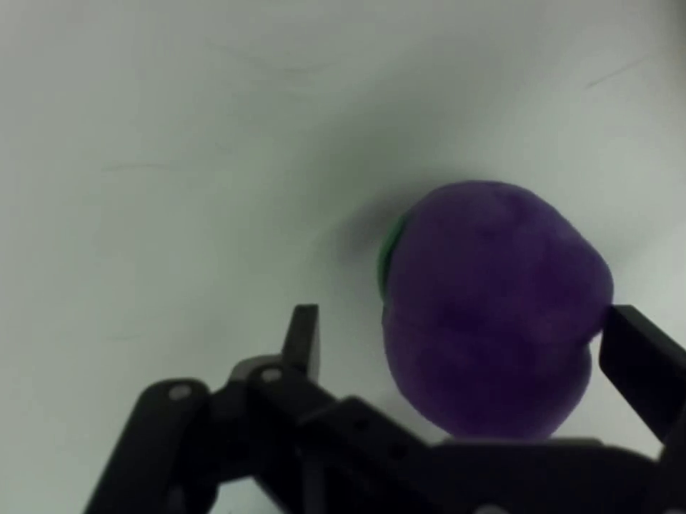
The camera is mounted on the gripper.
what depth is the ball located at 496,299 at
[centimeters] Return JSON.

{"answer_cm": 13.8}

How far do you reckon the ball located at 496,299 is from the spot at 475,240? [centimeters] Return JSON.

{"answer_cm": 1.7}

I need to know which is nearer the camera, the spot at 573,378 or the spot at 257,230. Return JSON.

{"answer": "spot at 573,378"}

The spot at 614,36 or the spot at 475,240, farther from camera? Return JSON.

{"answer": "spot at 614,36"}

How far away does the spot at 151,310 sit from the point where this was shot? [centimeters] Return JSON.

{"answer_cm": 22.2}

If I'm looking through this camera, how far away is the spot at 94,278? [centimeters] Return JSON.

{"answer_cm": 22.3}

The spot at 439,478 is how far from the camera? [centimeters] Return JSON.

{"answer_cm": 7.7}

